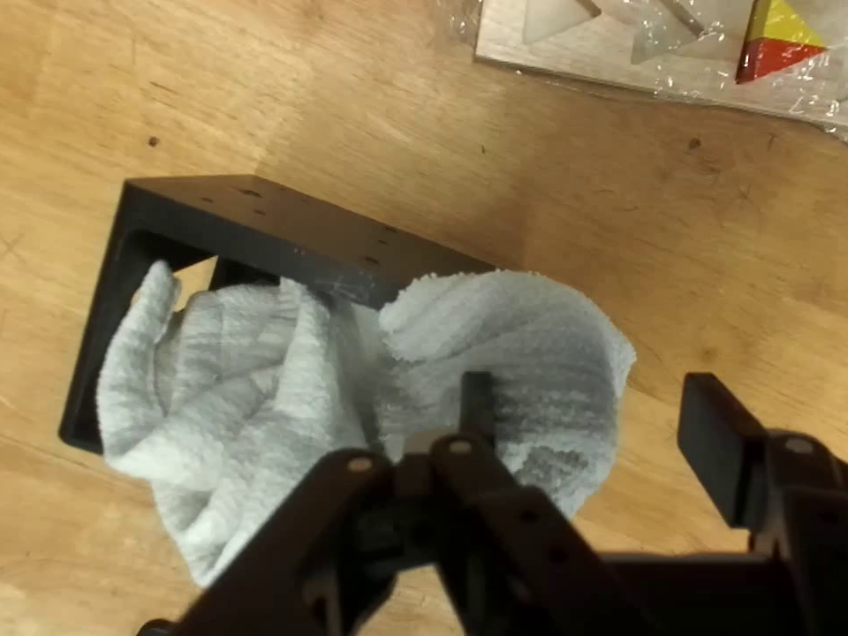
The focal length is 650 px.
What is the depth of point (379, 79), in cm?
29.3
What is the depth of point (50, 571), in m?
0.336
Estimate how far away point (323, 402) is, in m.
0.177
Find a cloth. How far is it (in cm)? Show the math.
Pixel: (515, 326)
Edge pixels: (98, 420), (616, 437)
Size in pixels = sqrt((616 - 98)^2 + (437 - 420)^2) = 518 px
Real size ≈ 14.0 cm
Distance from the camera = focal length * real size / size in pixels = 650 * 14.0 / 518 = 17.6 cm
